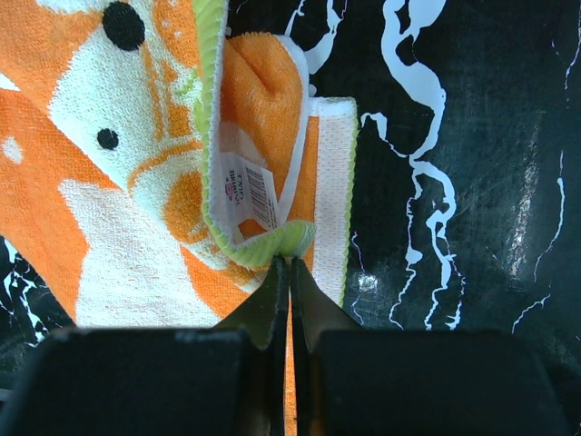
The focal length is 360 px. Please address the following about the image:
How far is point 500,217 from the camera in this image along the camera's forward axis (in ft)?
0.471

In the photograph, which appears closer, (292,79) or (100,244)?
(292,79)

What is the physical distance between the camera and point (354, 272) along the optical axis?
0.163 metres

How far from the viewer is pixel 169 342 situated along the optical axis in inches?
1.31

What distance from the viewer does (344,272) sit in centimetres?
16.1

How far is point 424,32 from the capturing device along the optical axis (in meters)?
0.129

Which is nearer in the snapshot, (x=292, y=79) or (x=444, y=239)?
(x=292, y=79)

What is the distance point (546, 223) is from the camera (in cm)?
14.1

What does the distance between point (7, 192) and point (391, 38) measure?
0.594 ft

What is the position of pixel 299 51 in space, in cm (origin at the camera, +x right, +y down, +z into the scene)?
(0.2, -6.4, 13.2)

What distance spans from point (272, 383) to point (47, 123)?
15.4 centimetres

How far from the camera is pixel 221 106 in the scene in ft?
0.432

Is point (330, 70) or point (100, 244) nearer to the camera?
point (330, 70)

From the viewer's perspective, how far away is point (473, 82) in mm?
131

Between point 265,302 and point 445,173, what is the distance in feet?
0.304

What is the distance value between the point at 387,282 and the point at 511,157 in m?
0.072

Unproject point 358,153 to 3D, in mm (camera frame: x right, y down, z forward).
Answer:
(26, -28, 146)

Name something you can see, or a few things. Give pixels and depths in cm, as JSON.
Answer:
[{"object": "orange towel", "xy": [119, 209], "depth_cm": 15.9}]
